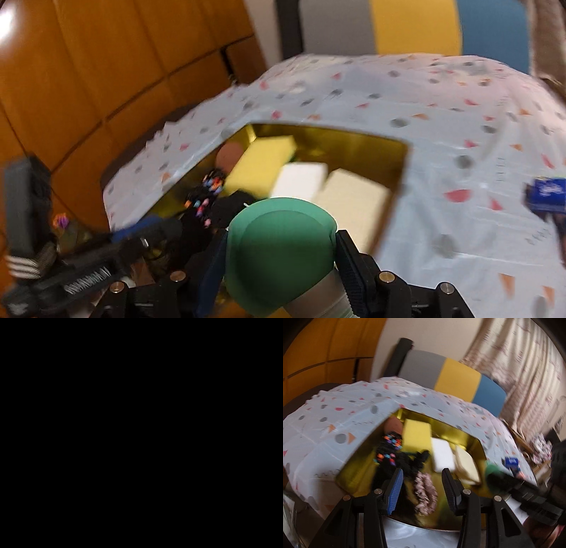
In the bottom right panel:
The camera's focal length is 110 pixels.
Operator: What's the range from the camera to the yellow sponge at x=416, y=435?
a. 8.3 cm
b. 17.6 cm
c. 12.1 cm
d. 25.6 cm
Robot: d. 25.6 cm
Operator: What's the range from the camera to the pink scrunchie at x=425, y=492?
a. 24.5 cm
b. 17.4 cm
Robot: b. 17.4 cm
Operator: What's the range from the camera to the surface at x=406, y=492?
a. 10.8 cm
b. 17.2 cm
c. 27.5 cm
d. 6.7 cm
Robot: b. 17.2 cm
Operator: What's the range from the camera to the cream sponge at x=467, y=466?
a. 35.2 cm
b. 23.1 cm
c. 53.5 cm
Robot: b. 23.1 cm
